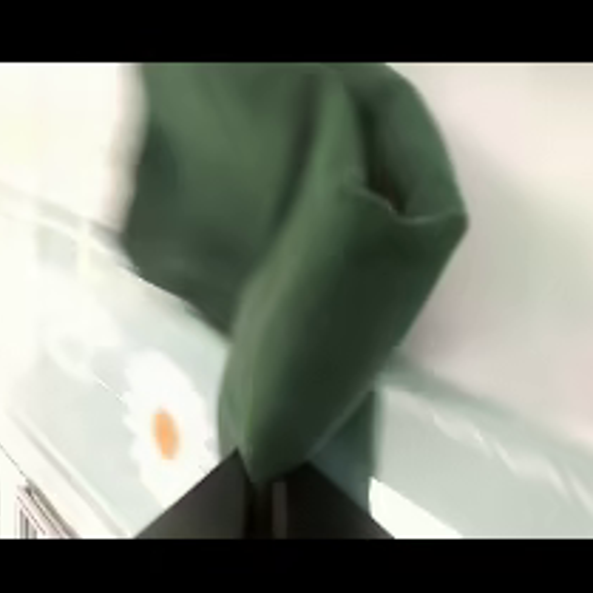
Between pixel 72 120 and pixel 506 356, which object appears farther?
pixel 72 120

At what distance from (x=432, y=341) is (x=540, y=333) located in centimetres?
5.1

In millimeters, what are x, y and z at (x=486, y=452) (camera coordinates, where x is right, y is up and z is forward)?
(84, -69, 289)

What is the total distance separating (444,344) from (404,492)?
0.263 feet

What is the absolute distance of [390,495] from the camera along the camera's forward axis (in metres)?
0.330

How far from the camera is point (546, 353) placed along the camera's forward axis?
10.54 inches

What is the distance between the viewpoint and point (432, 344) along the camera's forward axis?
1.000ft

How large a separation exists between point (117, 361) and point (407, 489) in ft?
0.969

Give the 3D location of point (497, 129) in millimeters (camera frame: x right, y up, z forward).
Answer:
(79, 65, 265)

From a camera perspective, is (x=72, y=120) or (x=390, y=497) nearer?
(x=390, y=497)

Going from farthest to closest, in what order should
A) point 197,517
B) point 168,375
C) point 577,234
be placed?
point 168,375, point 577,234, point 197,517

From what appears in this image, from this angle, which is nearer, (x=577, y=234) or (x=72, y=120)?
(x=577, y=234)

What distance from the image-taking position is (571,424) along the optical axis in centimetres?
26.2

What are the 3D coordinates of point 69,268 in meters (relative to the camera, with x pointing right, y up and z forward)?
(-0.206, 0.026, 0.582)

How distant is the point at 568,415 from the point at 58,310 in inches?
19.17

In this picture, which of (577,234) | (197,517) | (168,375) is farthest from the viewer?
(168,375)

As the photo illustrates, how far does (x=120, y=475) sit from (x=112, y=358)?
0.106 meters

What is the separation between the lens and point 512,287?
27.4cm

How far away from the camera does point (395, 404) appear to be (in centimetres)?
32.4

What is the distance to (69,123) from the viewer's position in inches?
21.29

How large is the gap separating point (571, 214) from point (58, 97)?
0.449 meters

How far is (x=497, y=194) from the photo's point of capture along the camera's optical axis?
0.888 ft

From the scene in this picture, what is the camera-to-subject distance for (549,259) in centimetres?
26.0
